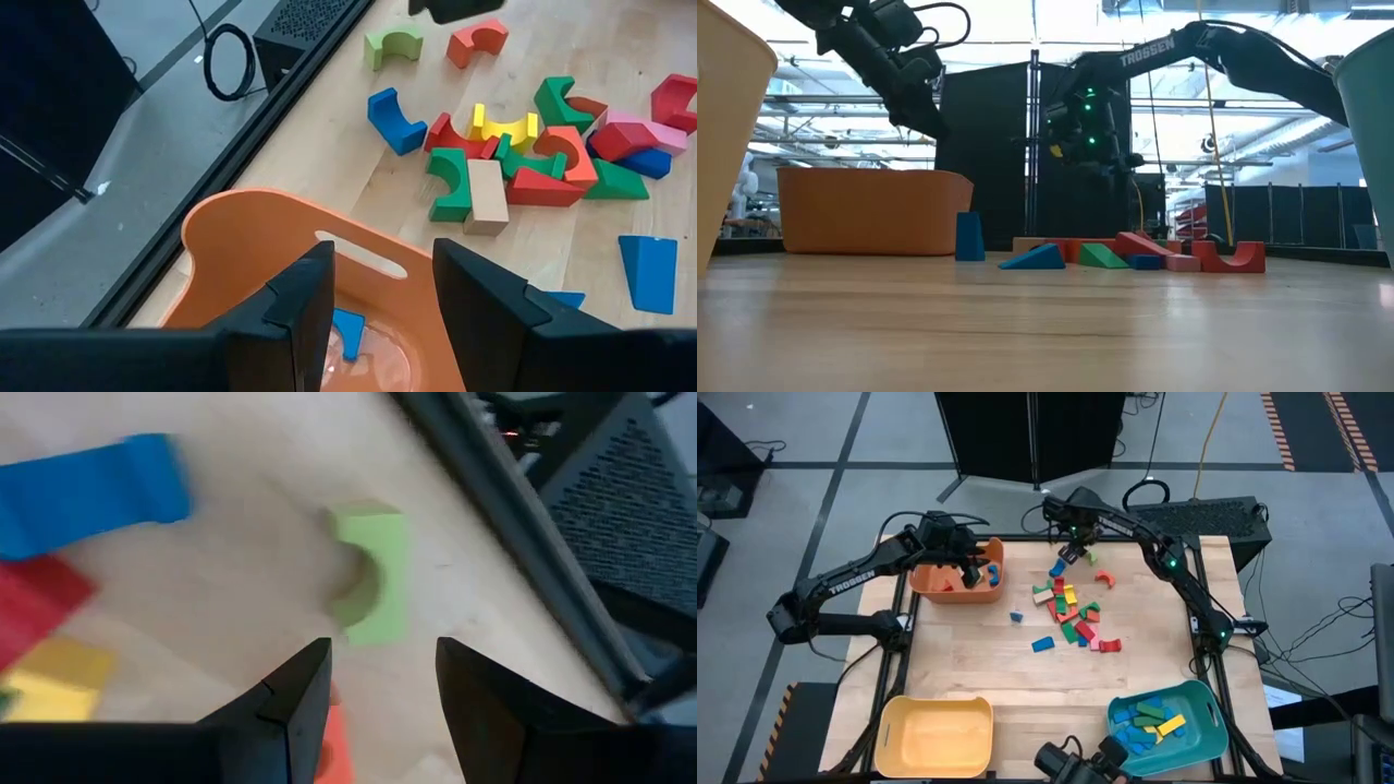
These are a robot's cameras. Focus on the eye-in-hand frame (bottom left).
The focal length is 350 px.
| the blue arch at 91,492 horizontal side vs hand | Left. |
| the green arch at 369,577 from fingertips, gripper axes | Left 1 mm / up 0 mm / forward 69 mm. |
| forward reach from fingertips to the blue arch at 91,492 | 37 mm. |
